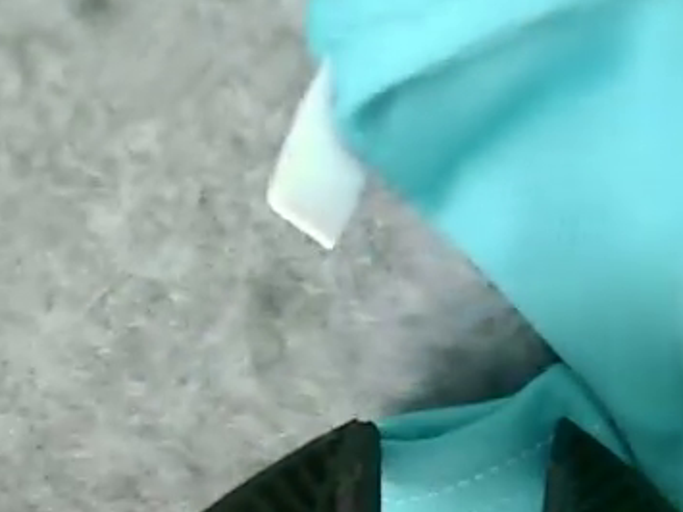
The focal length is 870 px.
- depth at pixel 89,145: 0.120 m
- pixel 497,468 observed depth: 0.128 m
- pixel 497,468 to pixel 547,303 dist: 0.029 m
- pixel 301,251 range from camera: 0.121 m
- pixel 22,501 compared to pixel 547,303, nearer: Pixel 547,303
- pixel 85,416 range from camera: 0.145 m
- pixel 297,316 depth estimate: 0.127 m
- est. distance pixel 22,501 to pixel 297,316: 0.067 m
